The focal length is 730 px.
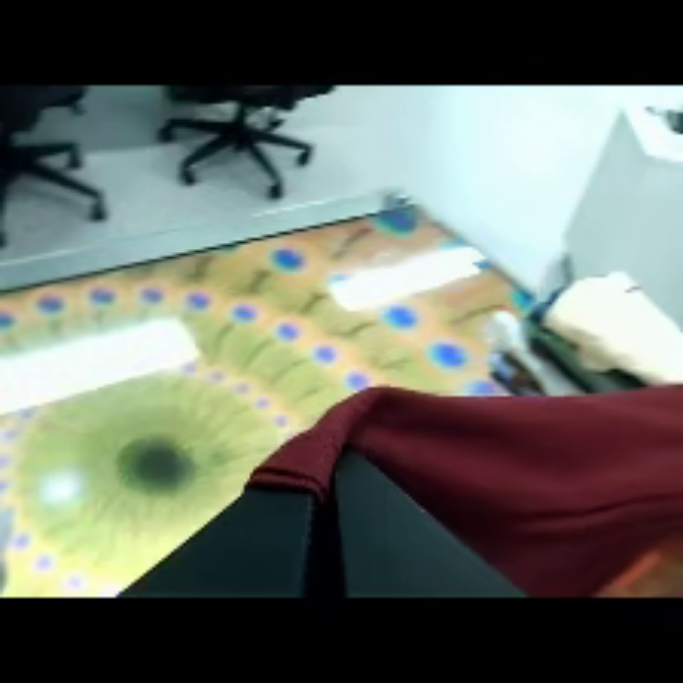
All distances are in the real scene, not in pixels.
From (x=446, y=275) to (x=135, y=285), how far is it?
55.6cm

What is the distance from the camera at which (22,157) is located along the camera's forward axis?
1.899m

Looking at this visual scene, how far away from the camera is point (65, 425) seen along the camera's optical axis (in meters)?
0.945

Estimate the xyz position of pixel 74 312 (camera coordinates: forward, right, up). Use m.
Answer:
(1.114, -0.370, 0.062)

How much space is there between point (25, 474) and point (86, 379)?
176mm

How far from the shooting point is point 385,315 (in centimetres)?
123.2

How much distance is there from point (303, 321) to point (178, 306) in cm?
20.1

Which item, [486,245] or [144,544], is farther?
[486,245]

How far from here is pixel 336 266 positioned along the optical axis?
4.311 ft

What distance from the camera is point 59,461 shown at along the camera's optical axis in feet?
2.953

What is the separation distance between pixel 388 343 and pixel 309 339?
0.130 m

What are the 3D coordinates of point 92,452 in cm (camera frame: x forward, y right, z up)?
(91.9, -28.3, -12.5)

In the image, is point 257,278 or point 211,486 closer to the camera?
point 211,486

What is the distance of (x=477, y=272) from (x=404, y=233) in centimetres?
16.6

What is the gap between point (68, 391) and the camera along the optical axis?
99.0 cm

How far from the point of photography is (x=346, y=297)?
4.108 ft

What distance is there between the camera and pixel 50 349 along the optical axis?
3.433 feet

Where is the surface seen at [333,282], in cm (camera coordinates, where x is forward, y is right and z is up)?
(128.0, 2.7, 12.5)

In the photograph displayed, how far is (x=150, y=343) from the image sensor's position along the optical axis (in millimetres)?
1091

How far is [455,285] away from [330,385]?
0.379m

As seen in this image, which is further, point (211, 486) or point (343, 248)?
point (343, 248)
